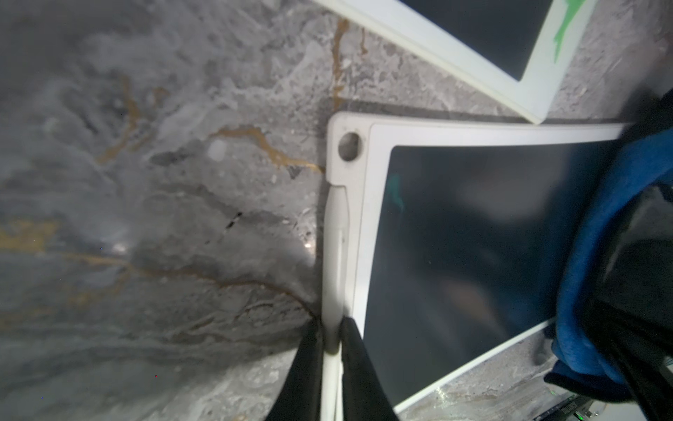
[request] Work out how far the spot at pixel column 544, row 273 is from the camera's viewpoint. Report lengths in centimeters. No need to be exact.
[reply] 15
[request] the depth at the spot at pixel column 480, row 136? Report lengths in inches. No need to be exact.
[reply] 3
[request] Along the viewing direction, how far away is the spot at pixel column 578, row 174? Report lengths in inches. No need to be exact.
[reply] 5
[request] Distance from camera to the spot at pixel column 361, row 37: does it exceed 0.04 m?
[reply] yep
